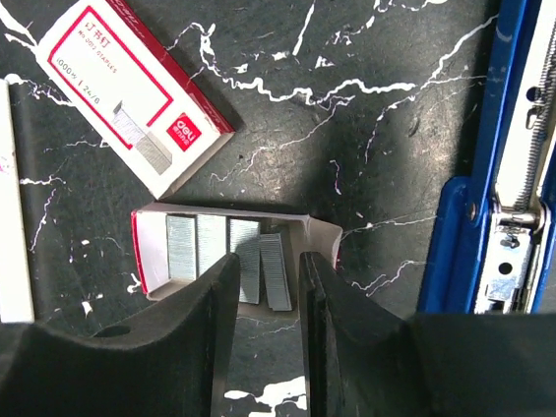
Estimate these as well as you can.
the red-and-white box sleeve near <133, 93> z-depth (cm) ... 14
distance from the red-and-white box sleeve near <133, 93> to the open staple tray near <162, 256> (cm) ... 6
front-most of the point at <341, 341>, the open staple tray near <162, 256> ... point at <341, 341>
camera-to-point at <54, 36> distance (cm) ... 14
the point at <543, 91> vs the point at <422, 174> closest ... point at <543, 91>
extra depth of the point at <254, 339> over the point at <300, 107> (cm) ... 3
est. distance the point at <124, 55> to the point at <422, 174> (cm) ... 11
